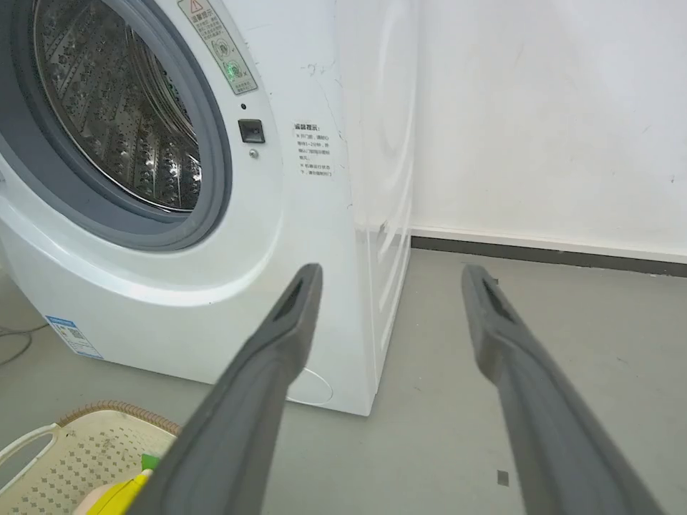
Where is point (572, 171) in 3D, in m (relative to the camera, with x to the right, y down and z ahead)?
(0.500, -0.190, 0.711)

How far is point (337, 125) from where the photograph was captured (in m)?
0.29

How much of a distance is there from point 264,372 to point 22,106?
605mm

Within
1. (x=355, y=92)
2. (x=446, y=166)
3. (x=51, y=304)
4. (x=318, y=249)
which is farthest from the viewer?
(x=446, y=166)

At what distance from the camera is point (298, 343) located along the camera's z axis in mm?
88

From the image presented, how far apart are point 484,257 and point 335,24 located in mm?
761

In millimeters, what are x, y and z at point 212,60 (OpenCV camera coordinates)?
(-114, -172, 315)

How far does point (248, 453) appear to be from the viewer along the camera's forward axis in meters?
0.06

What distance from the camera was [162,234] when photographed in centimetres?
47.4

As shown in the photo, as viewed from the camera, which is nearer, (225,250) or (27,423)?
(225,250)

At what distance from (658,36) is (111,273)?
0.99 metres

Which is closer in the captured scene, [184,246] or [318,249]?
[318,249]

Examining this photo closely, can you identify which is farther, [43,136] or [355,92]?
[43,136]

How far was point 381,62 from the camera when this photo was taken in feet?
1.26

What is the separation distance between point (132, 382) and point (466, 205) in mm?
803

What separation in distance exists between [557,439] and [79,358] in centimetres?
94.6

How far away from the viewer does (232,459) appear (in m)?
0.06

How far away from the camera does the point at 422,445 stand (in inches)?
21.85

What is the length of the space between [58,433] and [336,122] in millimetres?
536

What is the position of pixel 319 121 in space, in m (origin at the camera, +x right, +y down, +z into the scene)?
(-0.020, -0.113, 0.297)

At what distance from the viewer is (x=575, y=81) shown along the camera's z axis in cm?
61.9

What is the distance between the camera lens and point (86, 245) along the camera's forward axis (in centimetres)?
54.2

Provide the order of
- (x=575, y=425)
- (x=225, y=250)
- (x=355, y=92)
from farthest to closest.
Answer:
(x=225, y=250)
(x=355, y=92)
(x=575, y=425)
